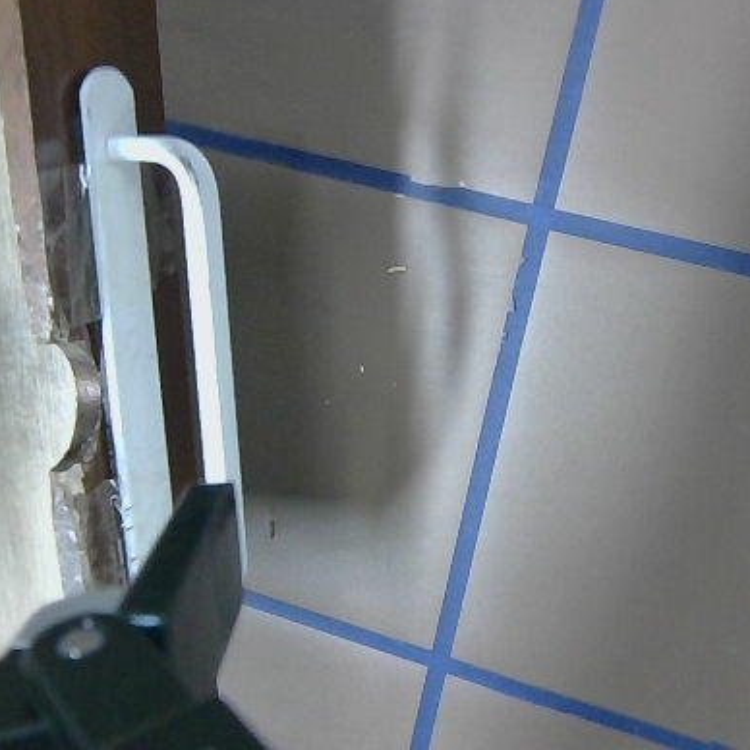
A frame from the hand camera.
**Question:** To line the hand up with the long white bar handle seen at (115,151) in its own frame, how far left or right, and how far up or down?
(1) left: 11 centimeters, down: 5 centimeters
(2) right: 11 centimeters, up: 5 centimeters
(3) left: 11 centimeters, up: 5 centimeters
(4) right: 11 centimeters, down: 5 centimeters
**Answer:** 3

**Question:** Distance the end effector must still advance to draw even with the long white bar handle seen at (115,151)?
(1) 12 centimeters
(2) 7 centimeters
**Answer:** 1

